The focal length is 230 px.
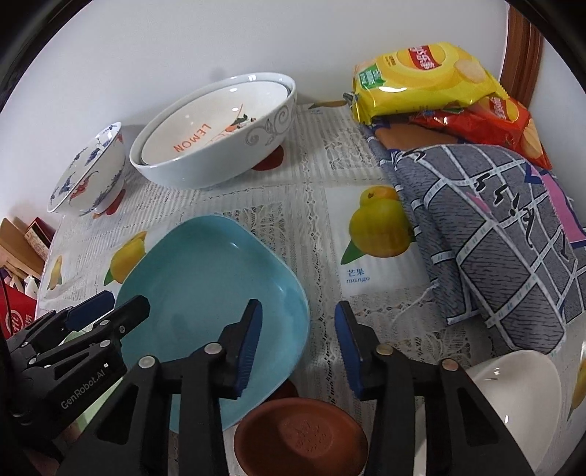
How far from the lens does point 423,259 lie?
14.9 cm

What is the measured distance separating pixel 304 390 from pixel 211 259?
0.389ft

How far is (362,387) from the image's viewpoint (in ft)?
0.21

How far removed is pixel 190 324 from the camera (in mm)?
150

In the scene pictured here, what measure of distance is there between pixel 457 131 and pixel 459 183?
0.13 metres

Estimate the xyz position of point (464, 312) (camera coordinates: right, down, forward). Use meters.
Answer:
(0.106, 0.040, 0.111)

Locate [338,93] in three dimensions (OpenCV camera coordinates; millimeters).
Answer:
(63, -243, 287)

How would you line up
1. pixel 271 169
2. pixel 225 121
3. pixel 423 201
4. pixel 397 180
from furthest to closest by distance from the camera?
1. pixel 225 121
2. pixel 271 169
3. pixel 397 180
4. pixel 423 201

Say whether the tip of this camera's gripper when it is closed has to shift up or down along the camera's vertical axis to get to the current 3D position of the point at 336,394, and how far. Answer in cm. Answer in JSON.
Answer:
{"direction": "down", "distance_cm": 5.5}

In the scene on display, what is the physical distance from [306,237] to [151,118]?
34.3cm

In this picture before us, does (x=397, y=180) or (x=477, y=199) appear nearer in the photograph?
(x=477, y=199)

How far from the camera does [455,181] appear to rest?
0.430 feet

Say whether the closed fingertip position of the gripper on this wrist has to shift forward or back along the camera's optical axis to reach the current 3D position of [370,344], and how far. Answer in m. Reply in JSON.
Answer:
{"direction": "back", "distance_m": 0.047}

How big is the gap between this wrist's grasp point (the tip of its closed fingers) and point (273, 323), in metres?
0.02

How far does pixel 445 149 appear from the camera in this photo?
14.6 centimetres

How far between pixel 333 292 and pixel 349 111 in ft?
0.82

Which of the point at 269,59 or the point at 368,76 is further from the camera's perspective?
the point at 269,59

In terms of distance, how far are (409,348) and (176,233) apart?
0.19 metres

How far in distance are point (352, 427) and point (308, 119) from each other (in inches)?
12.42

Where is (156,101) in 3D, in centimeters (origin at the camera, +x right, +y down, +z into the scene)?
(-22.6, -23.7, 25.0)

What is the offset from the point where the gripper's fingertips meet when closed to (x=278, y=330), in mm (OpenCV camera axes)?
(-14, 16, 10)

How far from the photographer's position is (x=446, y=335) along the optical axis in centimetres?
12.3

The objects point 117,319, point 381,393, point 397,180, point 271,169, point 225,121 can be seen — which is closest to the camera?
point 381,393

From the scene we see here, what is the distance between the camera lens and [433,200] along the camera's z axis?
124 mm

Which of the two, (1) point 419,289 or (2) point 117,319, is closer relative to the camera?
(2) point 117,319

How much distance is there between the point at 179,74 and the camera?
223 millimetres

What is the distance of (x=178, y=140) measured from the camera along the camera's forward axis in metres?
0.24
